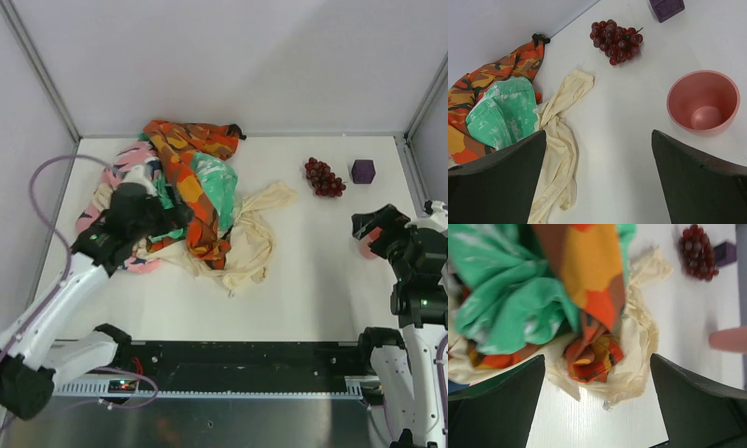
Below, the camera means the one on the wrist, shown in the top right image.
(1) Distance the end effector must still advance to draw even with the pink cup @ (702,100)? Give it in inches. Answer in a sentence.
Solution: Along the tool axis, the pink cup @ (702,100) sits beyond the tool tip by 4.3in.
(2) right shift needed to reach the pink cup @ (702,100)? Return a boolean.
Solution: True
